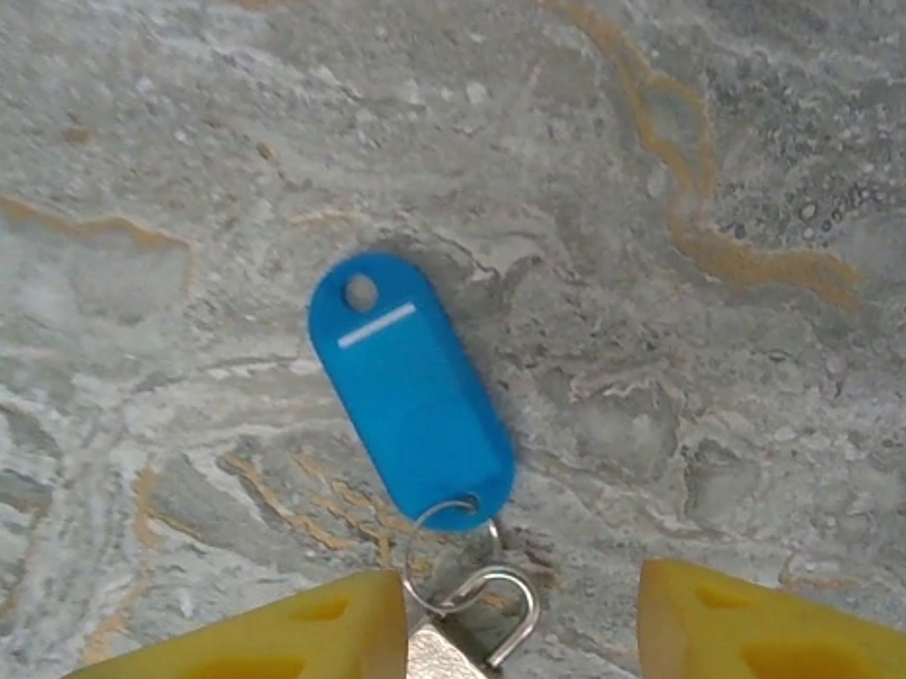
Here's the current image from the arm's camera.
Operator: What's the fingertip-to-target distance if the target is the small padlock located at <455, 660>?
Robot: 1.6 inches.
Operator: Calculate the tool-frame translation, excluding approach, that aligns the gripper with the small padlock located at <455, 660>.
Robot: Left by 0.4 inches and down by 1.3 inches.
